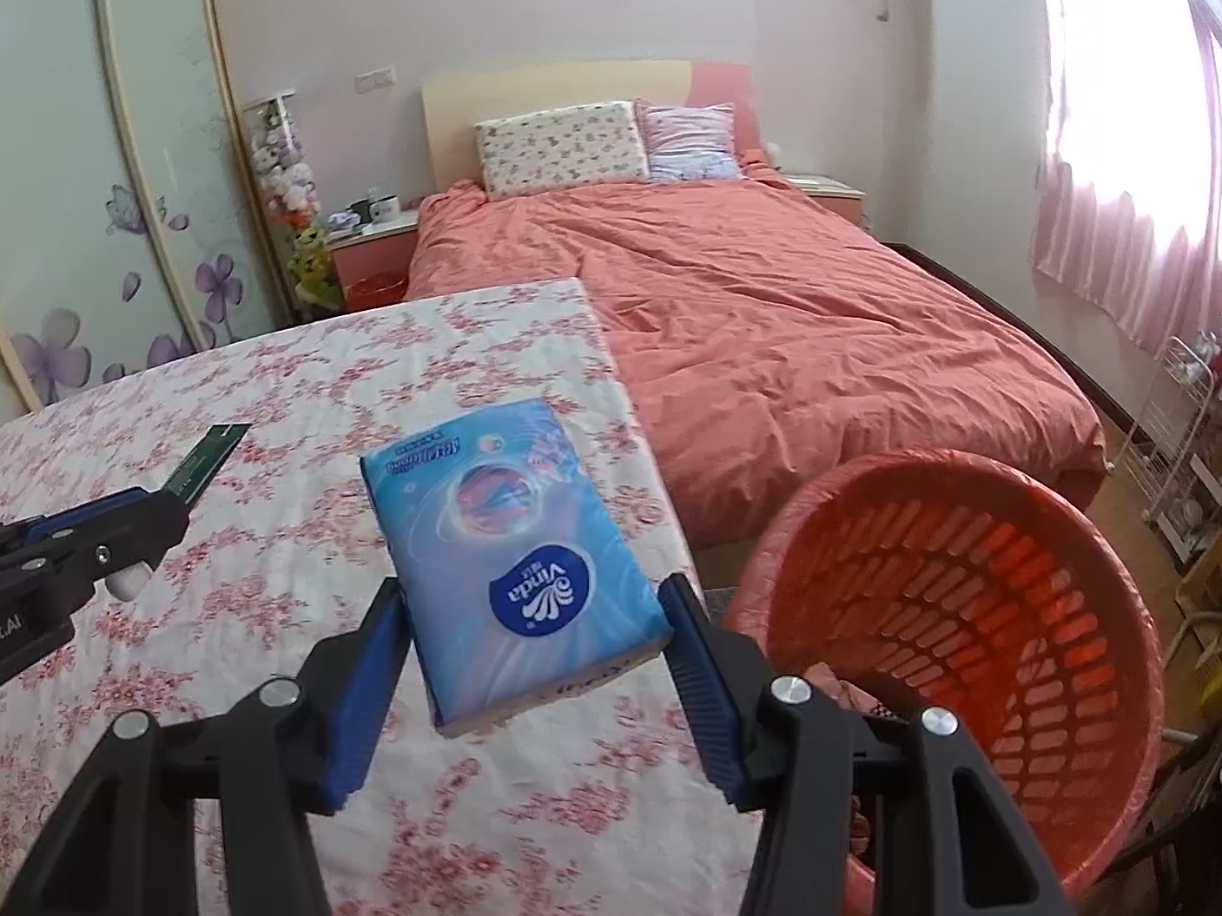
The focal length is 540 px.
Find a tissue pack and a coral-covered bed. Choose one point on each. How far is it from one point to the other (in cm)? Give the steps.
Tissue pack: at (509, 554), depth: about 11.2 cm
Coral-covered bed: at (784, 327), depth: about 91.2 cm
Difference across the image: about 54.7 cm
Depth difference = 91.2 - 11.2 = 80.0 cm
Straight-line distance = sqrt(difference across the image^2 + depth difference^2) = sqrt(54.7^2 + 80.0^2) = 96.9 cm
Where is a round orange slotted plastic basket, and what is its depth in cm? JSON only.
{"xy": [966, 639], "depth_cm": 29.1}
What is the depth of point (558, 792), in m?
0.159
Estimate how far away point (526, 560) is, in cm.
11.1
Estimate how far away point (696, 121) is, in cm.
190.7
